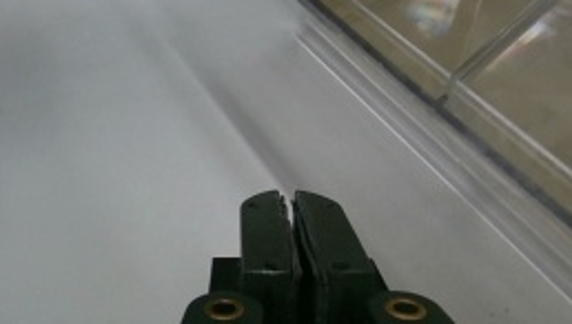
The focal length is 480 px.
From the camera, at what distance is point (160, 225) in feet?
0.635

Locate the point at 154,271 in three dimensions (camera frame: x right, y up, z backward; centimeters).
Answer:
(-5.1, -4.2, -18.1)

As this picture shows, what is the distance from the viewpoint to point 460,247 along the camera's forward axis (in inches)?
7.15

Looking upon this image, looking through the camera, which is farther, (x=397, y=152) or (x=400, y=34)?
(x=400, y=34)

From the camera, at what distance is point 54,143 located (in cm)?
22.5

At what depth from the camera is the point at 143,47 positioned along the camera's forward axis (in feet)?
0.866

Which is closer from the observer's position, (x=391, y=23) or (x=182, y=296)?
(x=182, y=296)

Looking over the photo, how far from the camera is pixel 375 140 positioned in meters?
0.215

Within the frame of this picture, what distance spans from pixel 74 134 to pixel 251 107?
3.43 inches

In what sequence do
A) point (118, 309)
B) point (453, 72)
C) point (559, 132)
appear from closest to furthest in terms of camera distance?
point (118, 309)
point (559, 132)
point (453, 72)

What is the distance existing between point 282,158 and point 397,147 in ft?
0.162

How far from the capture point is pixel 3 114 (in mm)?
239

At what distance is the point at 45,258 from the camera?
0.186 metres

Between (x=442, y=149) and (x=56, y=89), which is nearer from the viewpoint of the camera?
(x=442, y=149)

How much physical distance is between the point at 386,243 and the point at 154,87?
0.139 metres

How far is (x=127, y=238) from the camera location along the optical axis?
0.190 meters

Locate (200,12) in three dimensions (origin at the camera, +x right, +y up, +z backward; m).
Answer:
(-0.049, 0.085, -0.280)

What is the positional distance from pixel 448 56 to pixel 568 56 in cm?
5.2

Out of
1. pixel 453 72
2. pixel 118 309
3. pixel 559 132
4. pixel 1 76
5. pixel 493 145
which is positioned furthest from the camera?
pixel 1 76

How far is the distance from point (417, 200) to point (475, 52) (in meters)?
0.090

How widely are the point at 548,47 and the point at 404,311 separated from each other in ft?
0.695

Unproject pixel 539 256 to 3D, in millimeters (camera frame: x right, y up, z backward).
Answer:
(90, -34, -178)

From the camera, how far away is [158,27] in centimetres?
27.4
